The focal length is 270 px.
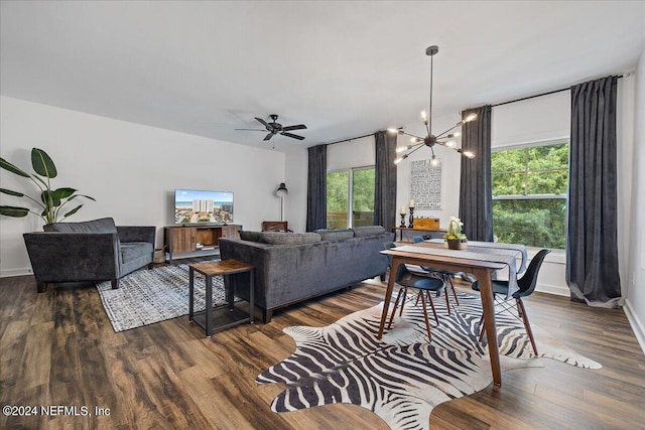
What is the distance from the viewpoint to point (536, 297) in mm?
3525

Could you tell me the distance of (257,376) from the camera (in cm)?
181

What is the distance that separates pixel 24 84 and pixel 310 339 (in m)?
4.86

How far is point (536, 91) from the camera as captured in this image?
3627 millimetres

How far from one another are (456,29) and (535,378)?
2.78 m

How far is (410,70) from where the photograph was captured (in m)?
3.09

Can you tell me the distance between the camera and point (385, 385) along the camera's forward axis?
1.74 meters

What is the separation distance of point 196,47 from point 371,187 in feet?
13.1

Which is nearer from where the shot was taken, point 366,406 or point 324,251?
point 366,406

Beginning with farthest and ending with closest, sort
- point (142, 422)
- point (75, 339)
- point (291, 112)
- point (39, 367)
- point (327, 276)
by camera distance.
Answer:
point (291, 112), point (327, 276), point (75, 339), point (39, 367), point (142, 422)

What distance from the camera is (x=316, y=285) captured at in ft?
10.1

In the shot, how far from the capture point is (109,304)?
305cm

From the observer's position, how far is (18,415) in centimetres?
143

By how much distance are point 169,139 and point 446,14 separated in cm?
535

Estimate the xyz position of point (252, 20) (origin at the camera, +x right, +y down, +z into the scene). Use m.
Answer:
(-0.59, -1.64, 2.30)

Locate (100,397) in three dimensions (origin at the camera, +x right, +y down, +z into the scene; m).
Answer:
(-1.28, 1.05, 1.57)

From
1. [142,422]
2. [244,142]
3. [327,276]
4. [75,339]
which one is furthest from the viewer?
[244,142]

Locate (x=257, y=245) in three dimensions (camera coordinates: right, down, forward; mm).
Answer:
(-650, 302, 2725)

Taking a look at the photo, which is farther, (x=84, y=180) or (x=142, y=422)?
(x=84, y=180)

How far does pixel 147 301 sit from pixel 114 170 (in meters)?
3.11

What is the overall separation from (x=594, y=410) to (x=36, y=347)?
3.75m

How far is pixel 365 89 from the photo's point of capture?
11.8 ft

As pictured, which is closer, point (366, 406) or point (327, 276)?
point (366, 406)
